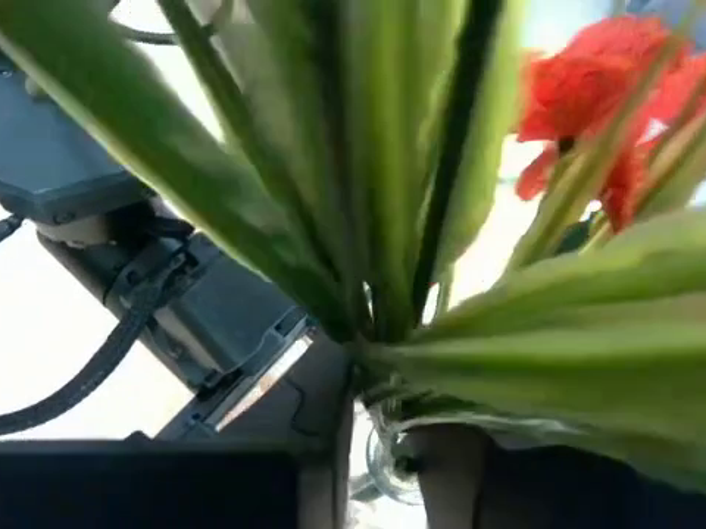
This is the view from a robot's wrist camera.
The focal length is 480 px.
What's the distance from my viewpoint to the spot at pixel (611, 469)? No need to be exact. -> Its depth is about 4cm.
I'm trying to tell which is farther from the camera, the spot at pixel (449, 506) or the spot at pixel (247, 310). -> Probably the spot at pixel (247, 310).
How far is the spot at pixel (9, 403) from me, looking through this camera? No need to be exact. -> Close to 28cm.
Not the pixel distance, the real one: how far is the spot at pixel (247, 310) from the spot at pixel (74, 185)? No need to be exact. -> It's about 7cm.
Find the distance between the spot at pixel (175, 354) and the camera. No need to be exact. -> Close to 19cm.
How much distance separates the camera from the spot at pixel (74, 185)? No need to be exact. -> I'd say 15cm.
